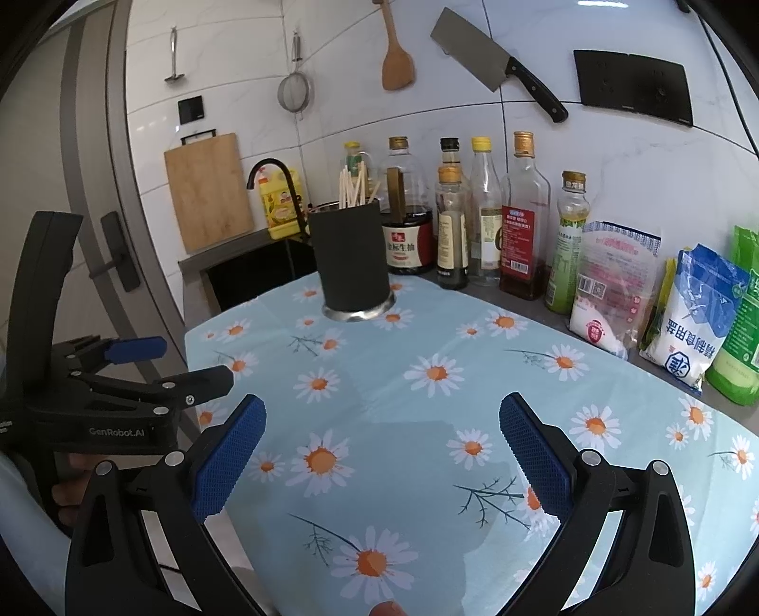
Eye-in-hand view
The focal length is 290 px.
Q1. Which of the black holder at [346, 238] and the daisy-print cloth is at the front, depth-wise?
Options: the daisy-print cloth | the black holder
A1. the daisy-print cloth

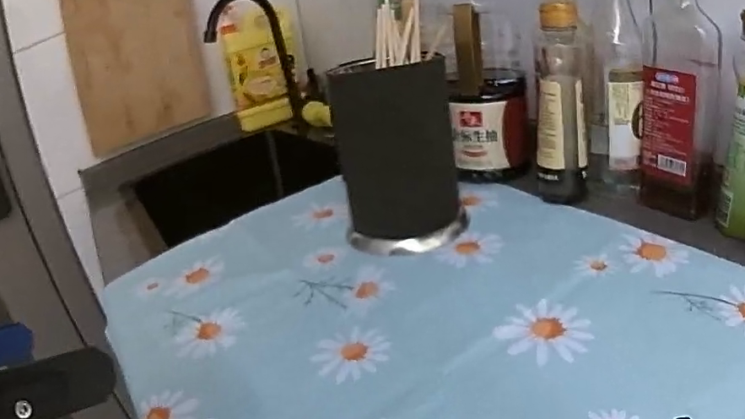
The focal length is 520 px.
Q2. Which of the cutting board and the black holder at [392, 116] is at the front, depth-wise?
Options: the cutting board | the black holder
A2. the black holder

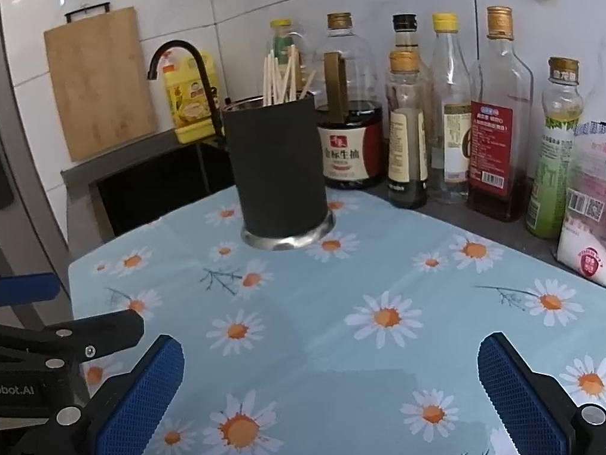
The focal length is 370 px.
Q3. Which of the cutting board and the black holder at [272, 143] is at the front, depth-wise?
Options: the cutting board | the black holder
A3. the black holder

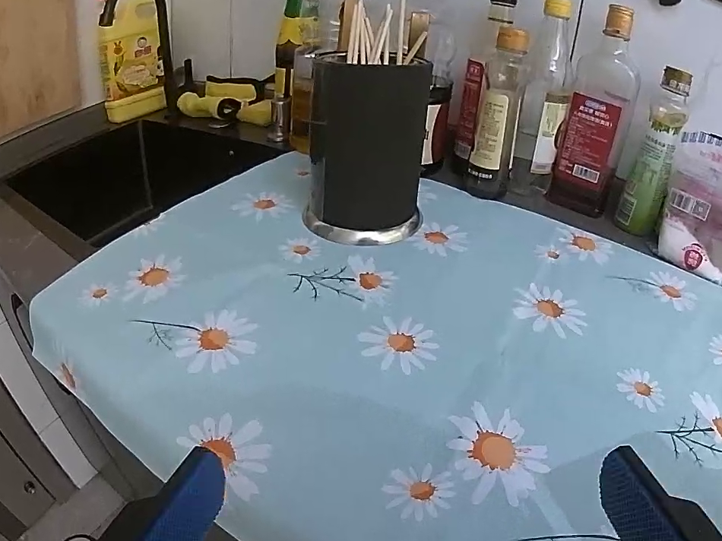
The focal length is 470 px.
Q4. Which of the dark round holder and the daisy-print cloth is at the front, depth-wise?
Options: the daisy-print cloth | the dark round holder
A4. the daisy-print cloth

